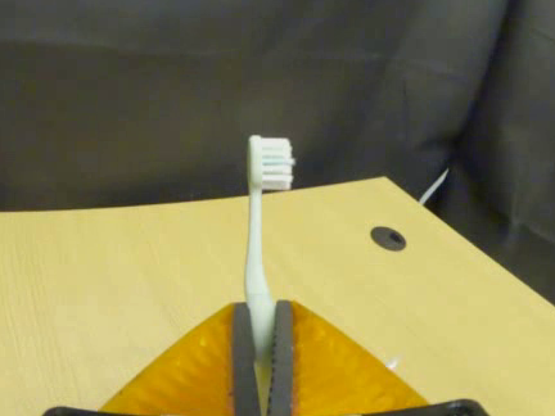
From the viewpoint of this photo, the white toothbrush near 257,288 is 15.3 centimeters away.
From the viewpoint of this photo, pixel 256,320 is 13.7 centimeters away.
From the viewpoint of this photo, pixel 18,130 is 47.7 centimeters away.
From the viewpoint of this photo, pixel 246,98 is 64.4 centimeters away.
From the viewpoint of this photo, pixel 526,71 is 75.9 centimeters away.
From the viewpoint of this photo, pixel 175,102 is 58.3 centimeters away.
